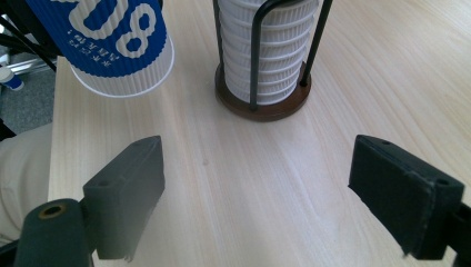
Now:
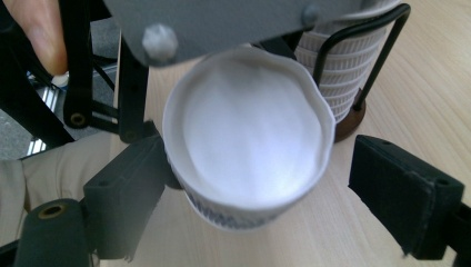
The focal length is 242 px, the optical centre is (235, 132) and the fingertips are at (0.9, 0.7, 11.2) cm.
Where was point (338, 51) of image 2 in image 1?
[272, 22]
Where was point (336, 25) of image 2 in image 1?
out of view
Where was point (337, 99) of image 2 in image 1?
[280, 73]
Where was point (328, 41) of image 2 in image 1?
[259, 11]
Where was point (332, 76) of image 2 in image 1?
[271, 48]
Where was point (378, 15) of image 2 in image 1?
out of view
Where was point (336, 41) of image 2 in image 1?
[266, 11]
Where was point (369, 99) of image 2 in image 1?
[313, 74]
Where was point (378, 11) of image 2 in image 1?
out of view
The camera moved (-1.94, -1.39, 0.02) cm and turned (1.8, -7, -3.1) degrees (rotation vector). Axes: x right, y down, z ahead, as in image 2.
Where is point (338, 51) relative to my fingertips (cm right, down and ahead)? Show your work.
In image 1: (272, 22)
Lens distortion: small
With the camera's turn undone = (272, 22) rotated by (-1.8, 7, 3.1) degrees = (308, 31)
Shift in x = 308 - 338 = -30 px
Pixels from centre = 308 - 235 = 73 px
Depth = (focal length * move right - pixels from centre * move ahead) / shift = (242 * (-1.94) - 73 * 0.02) / (-30) = (-469.48 - 1.46) / (-30) = -470.94 / (-30) = 15.7 cm
Right of the camera = (x - centre x) * depth / focal length = (338 - 235) * 15.7 / 242 = 6.7 cm
Down from the camera = (y - centre y) * depth / focal length = (51 - 132) * 15.7 / 242 = -5.3 cm
From the fingertips = (right, down, depth) - fingertips = (6.7, -5.3, 15.7) - (0.9, 0.7, 11.2) = (5.8, -6.0, 4.5) cm
Between the fingers? no
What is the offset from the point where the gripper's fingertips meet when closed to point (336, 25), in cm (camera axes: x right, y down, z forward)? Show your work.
In image 1: out of view, so can't triangulate
Estimated depth: about 14.6 cm
Right of the camera = (x - centre x) * depth / focal length = (336 - 235) * 14.6 / 242 = 6.1 cm
Down from the camera = (y - centre y) * depth / focal length = (25 - 132) * 14.6 / 242 = -6.5 cm
From the fingertips = (right, down, depth) - fingertips = (6.1, -6.5, 14.6) - (0.9, 0.7, 11.2) = (5.2, -7.2, 3.4) cm
Between the fingers? no
